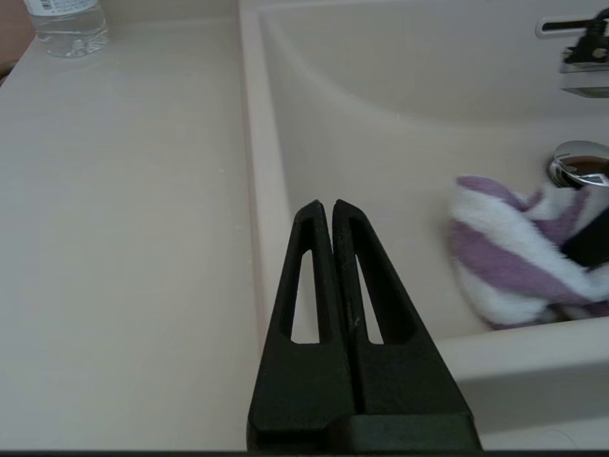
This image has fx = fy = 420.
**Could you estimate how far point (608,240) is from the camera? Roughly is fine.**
23 centimeters.

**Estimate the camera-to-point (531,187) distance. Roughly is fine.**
37 centimeters.

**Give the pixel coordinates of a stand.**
Not found.

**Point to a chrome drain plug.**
(580,163)

